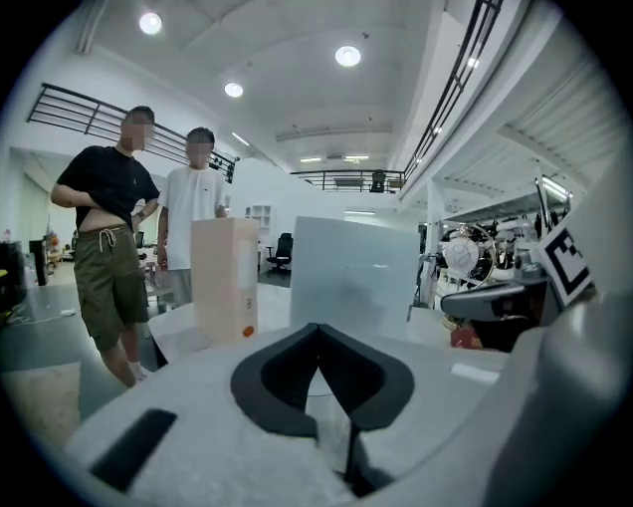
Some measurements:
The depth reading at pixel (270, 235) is 4.05 metres.
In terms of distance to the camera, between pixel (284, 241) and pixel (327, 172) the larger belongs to pixel (327, 172).
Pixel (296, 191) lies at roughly 3.98 metres from the camera.
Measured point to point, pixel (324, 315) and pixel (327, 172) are 6.26 metres apart.
